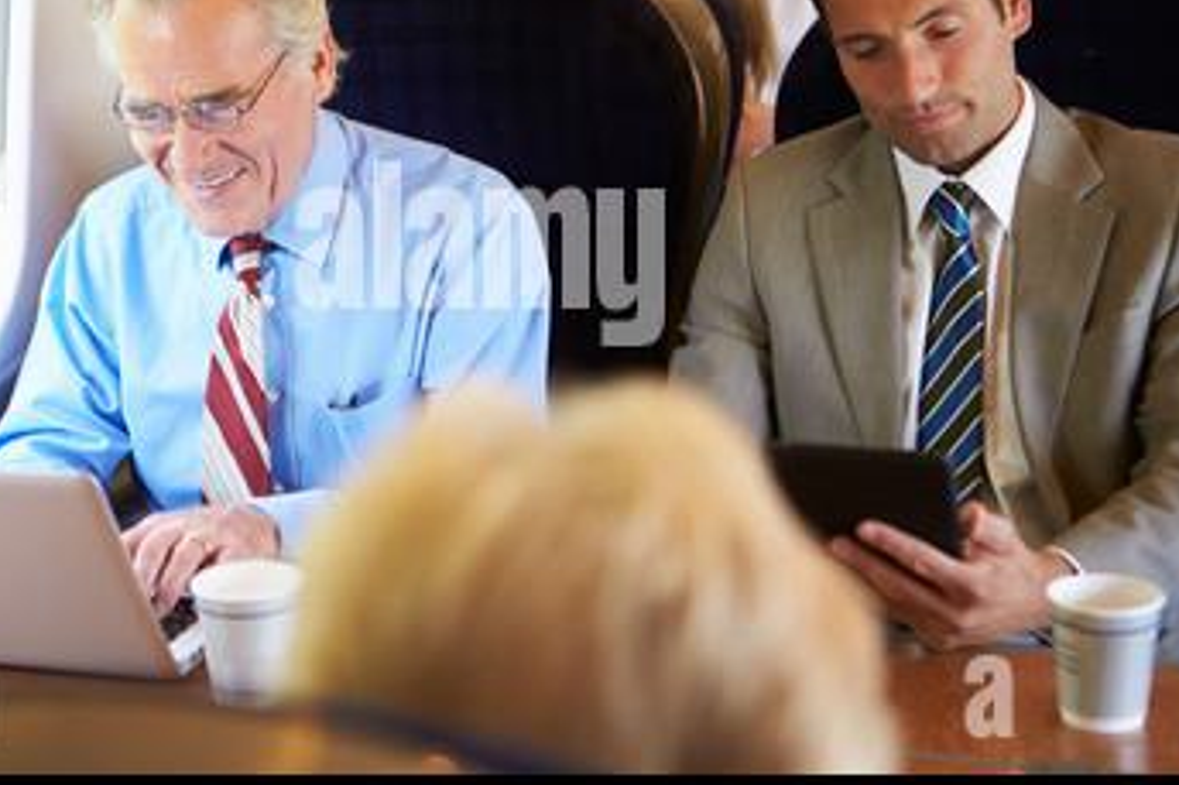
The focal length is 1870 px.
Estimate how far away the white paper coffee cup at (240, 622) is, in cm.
144.1
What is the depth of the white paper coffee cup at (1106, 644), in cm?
135.9
